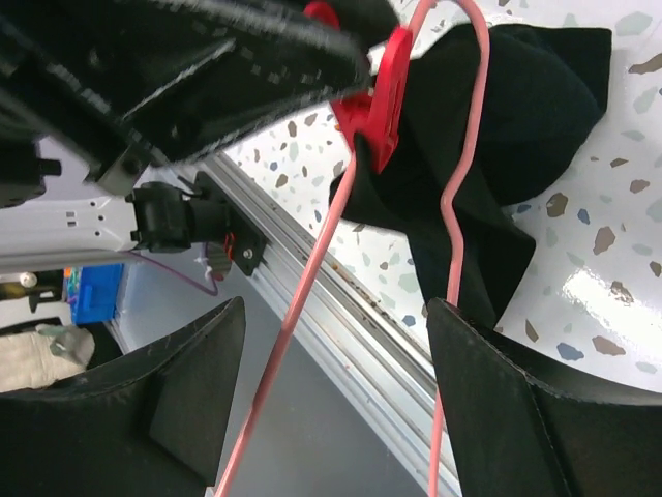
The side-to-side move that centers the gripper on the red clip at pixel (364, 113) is 1 centimeter right.
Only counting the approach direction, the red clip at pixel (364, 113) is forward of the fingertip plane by 3 centimeters.
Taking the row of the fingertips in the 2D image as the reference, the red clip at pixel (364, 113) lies above it.
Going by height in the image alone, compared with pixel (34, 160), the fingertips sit lower.
